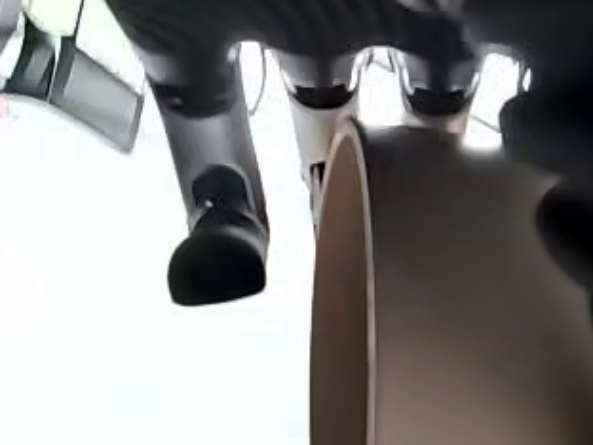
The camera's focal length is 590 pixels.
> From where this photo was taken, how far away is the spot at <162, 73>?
about 11.8 cm
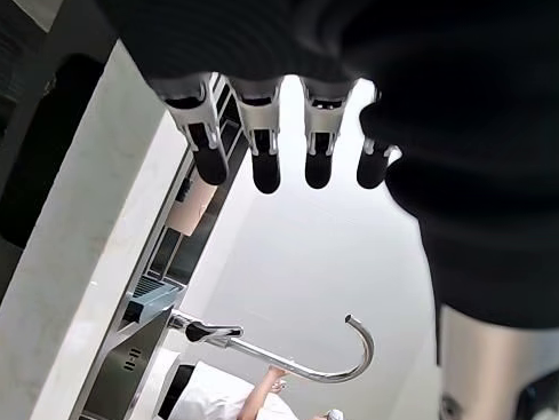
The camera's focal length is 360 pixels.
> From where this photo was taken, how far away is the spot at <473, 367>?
about 5.7 cm
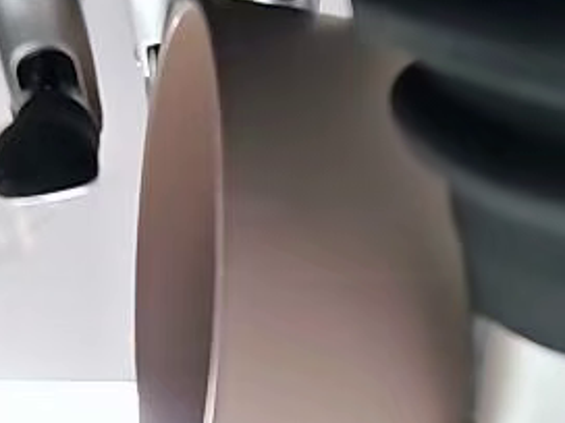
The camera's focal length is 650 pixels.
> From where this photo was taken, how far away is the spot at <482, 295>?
about 7.3 cm
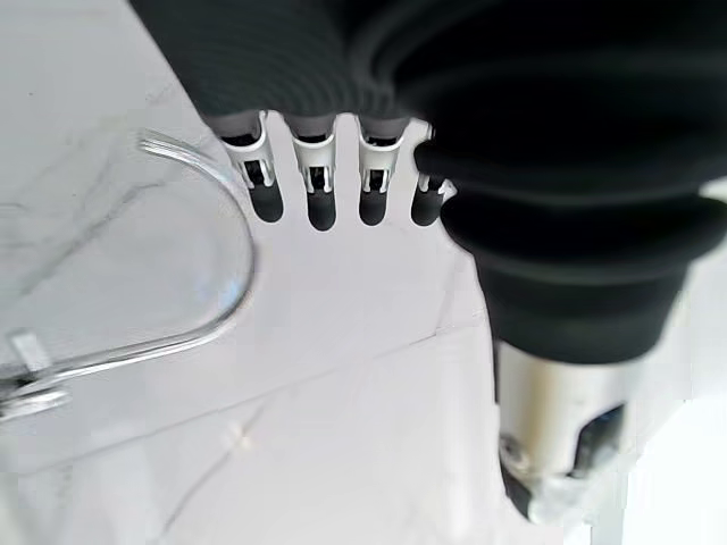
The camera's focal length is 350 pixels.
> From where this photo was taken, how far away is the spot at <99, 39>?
about 40.9 cm
